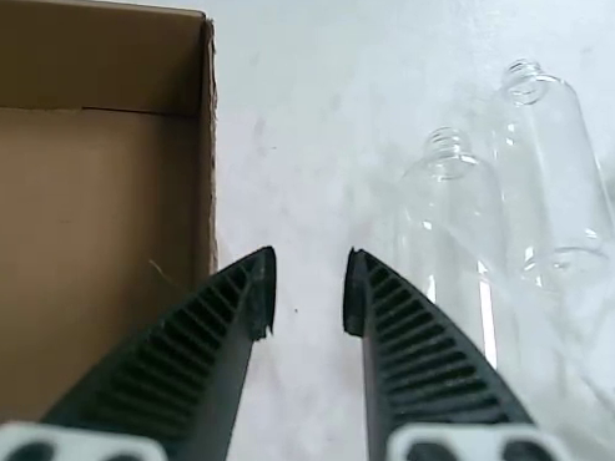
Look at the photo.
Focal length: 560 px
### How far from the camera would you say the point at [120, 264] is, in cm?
21.6 centimeters

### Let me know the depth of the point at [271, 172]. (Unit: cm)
25.8 centimeters

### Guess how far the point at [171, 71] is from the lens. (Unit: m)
0.236 meters

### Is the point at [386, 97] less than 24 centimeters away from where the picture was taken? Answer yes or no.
no

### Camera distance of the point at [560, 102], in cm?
33.5 centimeters

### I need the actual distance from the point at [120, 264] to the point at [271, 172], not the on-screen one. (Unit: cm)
8.0 centimeters

